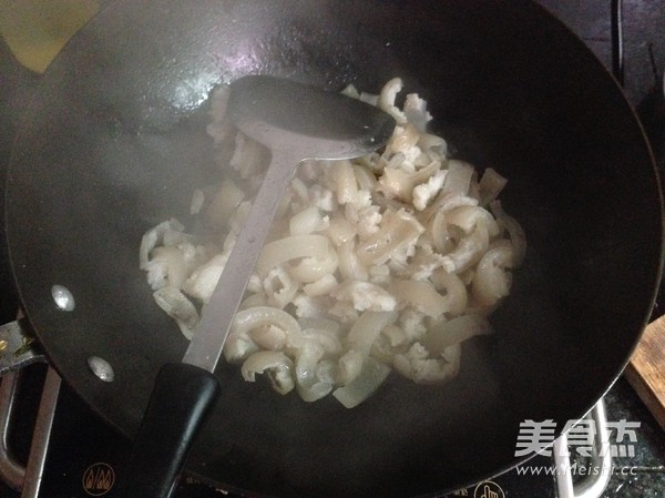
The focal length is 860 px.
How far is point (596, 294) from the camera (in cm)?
43.2
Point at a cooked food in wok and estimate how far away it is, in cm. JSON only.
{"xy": [346, 261], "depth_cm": 47.3}
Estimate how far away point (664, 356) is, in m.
0.457
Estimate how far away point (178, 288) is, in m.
0.468
